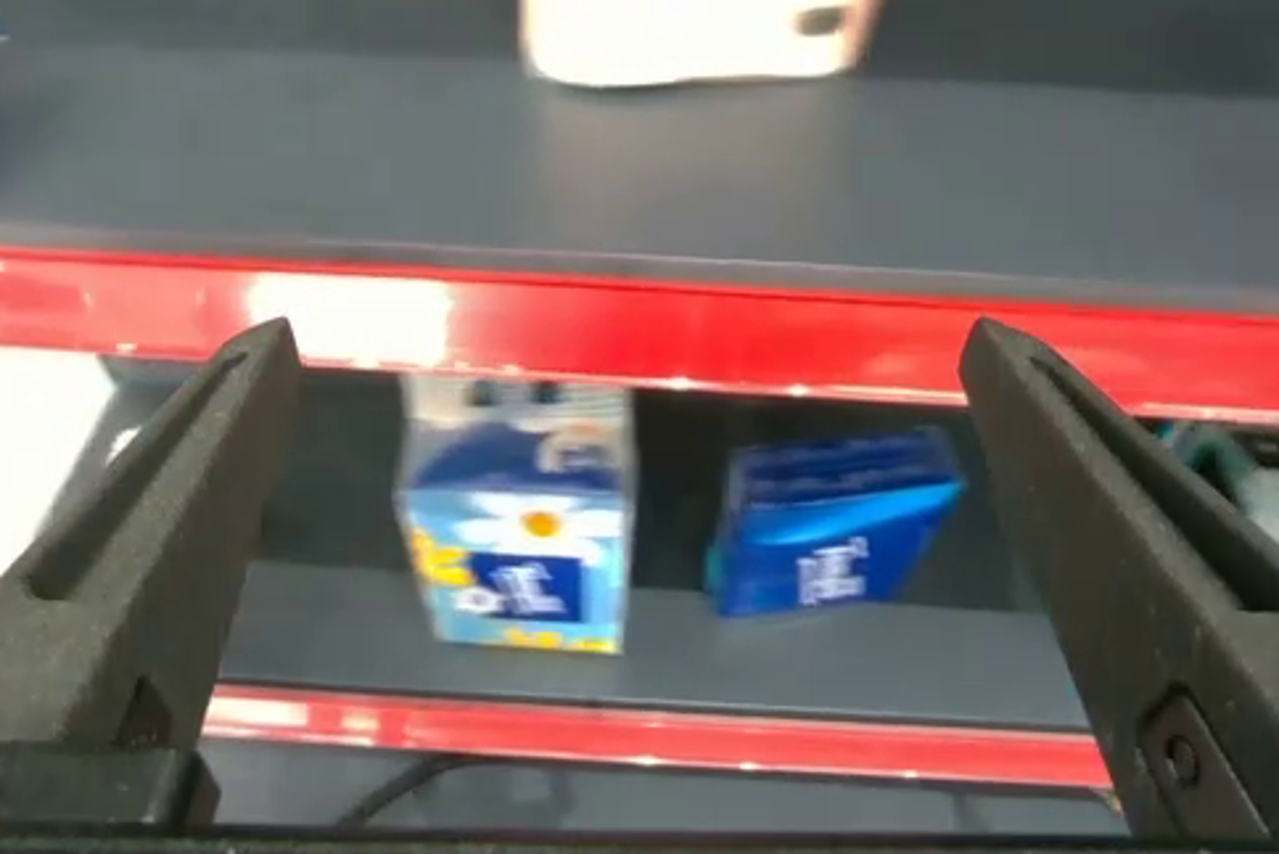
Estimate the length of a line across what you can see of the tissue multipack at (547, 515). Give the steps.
Physical size ≈ 13.8 cm
Endpoints: (399, 506), (629, 521)
Apparent size = √((629 - 399)² + (521 - 506)²) = 230 px
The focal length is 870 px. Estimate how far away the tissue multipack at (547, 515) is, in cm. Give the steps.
Distance from the camera = focal length · physical size / apparent size = 870 · 13.8 / 230 = 52.2 cm
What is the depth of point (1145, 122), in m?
0.373
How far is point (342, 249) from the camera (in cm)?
32.1
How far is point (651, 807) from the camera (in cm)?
94.5
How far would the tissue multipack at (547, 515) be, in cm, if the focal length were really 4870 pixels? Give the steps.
Distance from the camera = focal length · physical size / apparent size = 4870 · 13.8 / 230 = 292.2 cm
